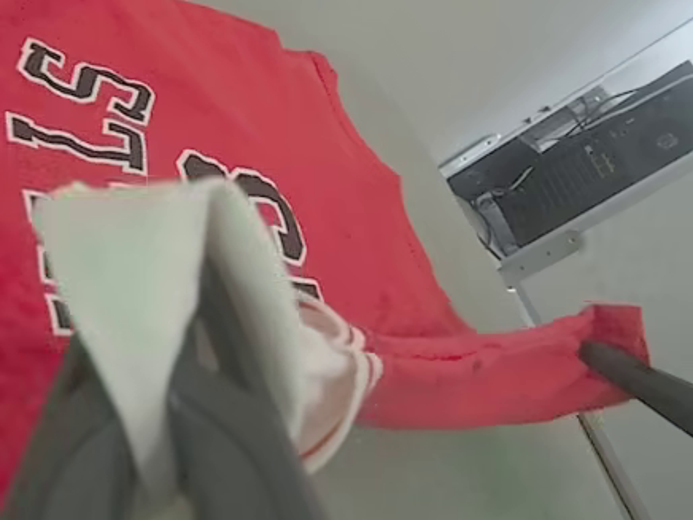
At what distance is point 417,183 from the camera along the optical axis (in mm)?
567

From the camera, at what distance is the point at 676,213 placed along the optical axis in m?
1.450

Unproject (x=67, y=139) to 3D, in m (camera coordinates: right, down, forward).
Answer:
(-0.099, -0.042, 0.264)

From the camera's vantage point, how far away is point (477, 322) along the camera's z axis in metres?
0.507

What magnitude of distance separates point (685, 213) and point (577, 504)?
3.489ft

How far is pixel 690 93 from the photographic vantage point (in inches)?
63.75

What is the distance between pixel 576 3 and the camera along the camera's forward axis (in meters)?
1.184

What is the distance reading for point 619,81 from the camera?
5.084ft

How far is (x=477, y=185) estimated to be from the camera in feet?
5.601

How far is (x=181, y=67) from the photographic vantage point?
0.352m

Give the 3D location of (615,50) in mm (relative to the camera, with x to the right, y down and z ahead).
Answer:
(448, -359, 1398)

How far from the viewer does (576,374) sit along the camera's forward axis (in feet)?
1.314

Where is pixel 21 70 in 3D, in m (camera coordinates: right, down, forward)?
(-0.117, -0.068, 0.261)
